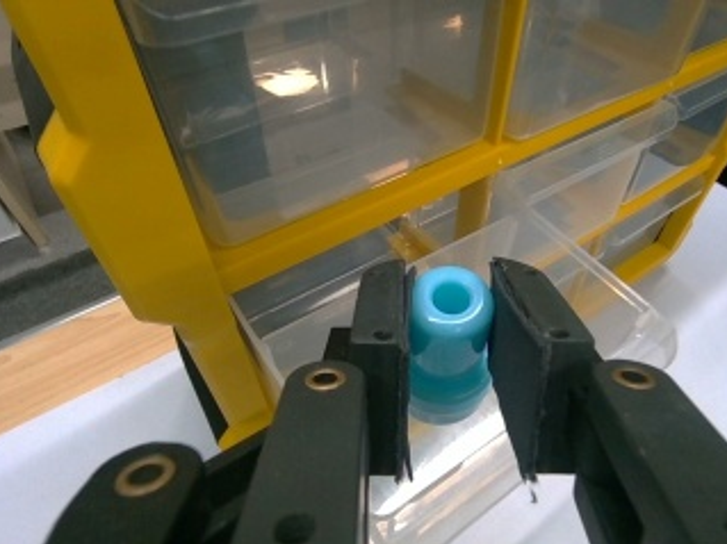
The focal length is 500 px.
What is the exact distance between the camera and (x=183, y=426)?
350 millimetres

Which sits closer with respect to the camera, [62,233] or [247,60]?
[247,60]

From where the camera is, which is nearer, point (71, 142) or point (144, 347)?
point (71, 142)

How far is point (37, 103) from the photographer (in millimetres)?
123

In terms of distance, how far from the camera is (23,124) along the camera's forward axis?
1182mm

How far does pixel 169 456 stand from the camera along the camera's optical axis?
0.06 m

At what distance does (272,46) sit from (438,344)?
8.4 cm

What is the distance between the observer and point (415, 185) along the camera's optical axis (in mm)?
181

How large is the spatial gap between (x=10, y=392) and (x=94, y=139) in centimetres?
38.2

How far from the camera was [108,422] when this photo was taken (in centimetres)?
35.4

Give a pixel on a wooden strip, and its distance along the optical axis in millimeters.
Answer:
(14,388), 399 millimeters

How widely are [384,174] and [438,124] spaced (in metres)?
0.03

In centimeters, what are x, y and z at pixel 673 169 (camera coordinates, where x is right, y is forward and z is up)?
(21.3, 32.5, 7.1)

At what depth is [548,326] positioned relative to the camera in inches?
3.00

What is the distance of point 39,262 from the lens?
134.2 centimetres

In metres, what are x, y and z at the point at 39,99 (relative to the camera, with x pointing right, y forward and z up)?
(-0.076, 0.121, 0.041)

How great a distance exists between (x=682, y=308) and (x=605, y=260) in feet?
0.29

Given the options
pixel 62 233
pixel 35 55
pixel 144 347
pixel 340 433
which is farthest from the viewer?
pixel 62 233
